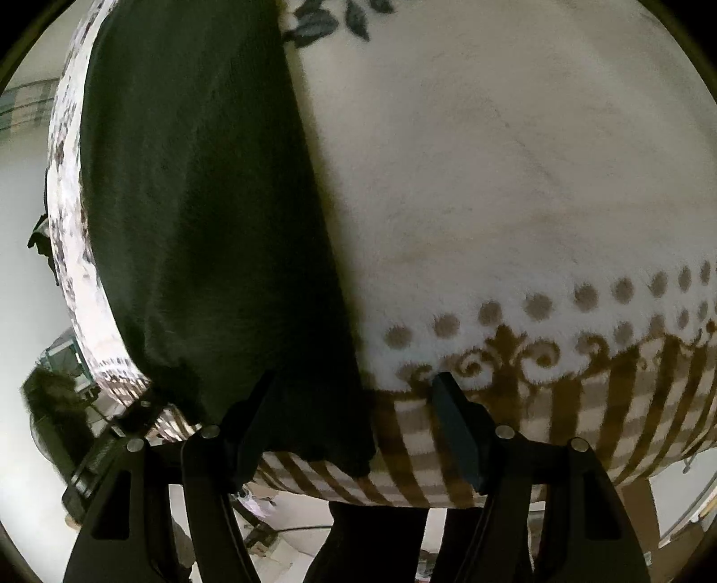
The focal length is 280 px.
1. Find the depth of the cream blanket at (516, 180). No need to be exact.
The cream blanket at (516, 180) sits about 0.08 metres away.
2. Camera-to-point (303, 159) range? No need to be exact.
Approximately 0.11 metres.
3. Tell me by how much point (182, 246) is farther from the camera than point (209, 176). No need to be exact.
Around 0.02 metres deeper.
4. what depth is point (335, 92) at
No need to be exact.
About 0.09 metres from the camera.
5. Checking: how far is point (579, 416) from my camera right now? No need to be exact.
0.10 metres or so.
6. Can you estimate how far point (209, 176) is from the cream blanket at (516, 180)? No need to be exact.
I get 0.14 metres.
